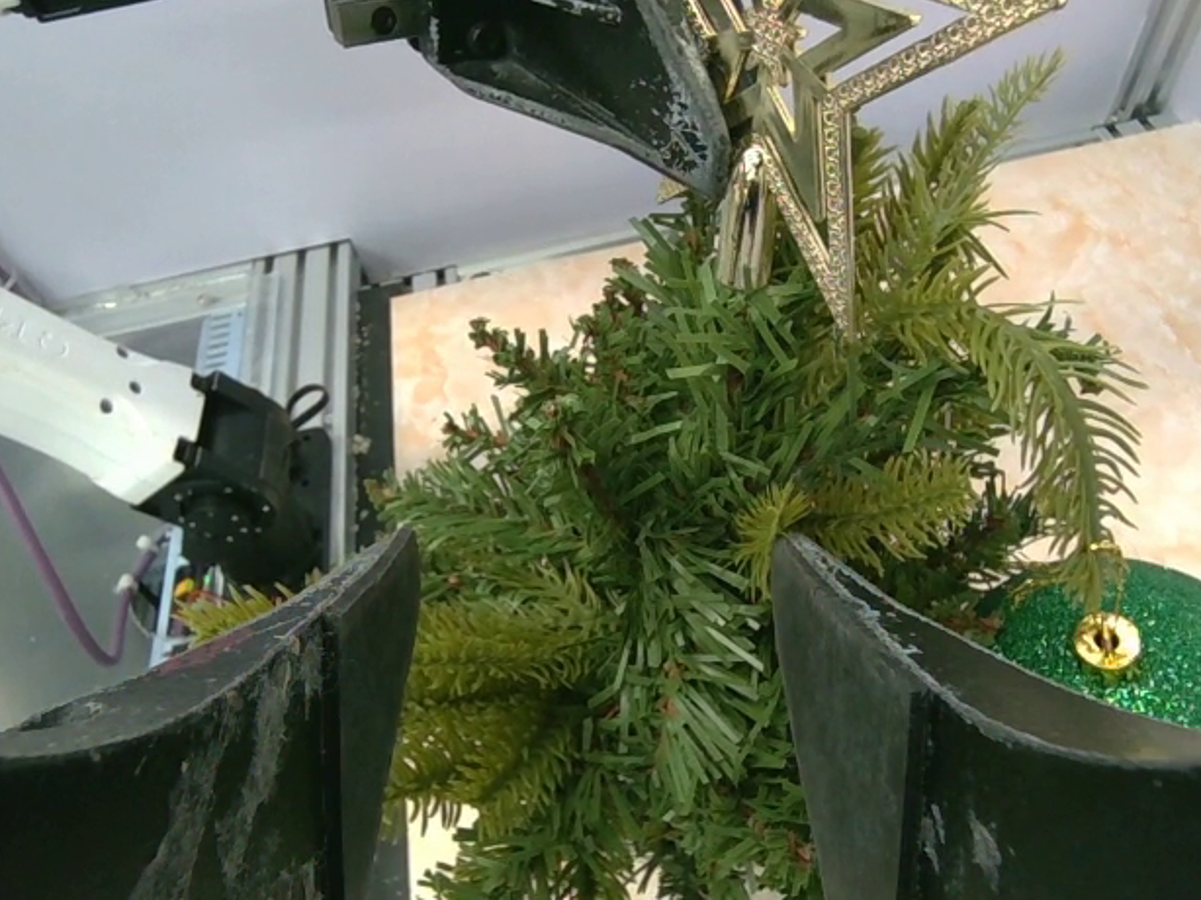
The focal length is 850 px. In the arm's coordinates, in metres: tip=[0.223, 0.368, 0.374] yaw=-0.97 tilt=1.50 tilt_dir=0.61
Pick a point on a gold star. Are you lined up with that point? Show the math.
Gold star: at (806, 79)
Going straight down, the gripper lands at: (625, 683)
Offset right in the image ~ 0.039 m
Offset up in the image ~ 0.051 m
Image right, in the arm's axes = (cos(yaw), sin(yaw)) = (cos(-0.97), sin(-0.97)) = (0.565, -0.825)
Image up, in the arm's axes = (-sin(yaw), cos(yaw)) = (0.825, 0.565)
Move = offset right * image right + offset up * image up = 0.039 * (0.565, -0.825) + 0.051 * (0.825, 0.565) = (0.064, -0.003) m
Goal = tip + move = (0.223, 0.368) + (0.064, -0.003) = (0.287, 0.365) m
Distance to move = sqrt(0.064**2 + (-0.003)**2) = 0.064 m
Lined up (within 0.02 m)? 0.064 >= 0.02, so no
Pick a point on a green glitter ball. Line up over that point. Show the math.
Green glitter ball: at (1186, 646)
Going straight down, the gripper lands at: (625, 683)
Offset right in the image ~ 0.115 m
Offset up in the image ~ -0.006 m, ignoring height (the point only appears above the landing spot because of the viewpoint)
Image right, in the arm's axes = (cos(yaw), sin(yaw)) = (cos(-0.97), sin(-0.97)) = (0.565, -0.825)
Image up, in the arm's axes = (-sin(yaw), cos(yaw)) = (0.825, 0.565)
Move = offset right * image right + offset up * image up = 0.115 * (0.565, -0.825) + (-0.006) * (0.825, 0.565) = (0.060, -0.098) m
Goal = tip + move = (0.223, 0.368) + (0.060, -0.098) = (0.283, 0.270) m
Distance to move = sqrt(0.060**2 + (-0.098)**2) = 0.115 m
Lined up before the move (within 0.02 m)? 0.115 >= 0.02, so no
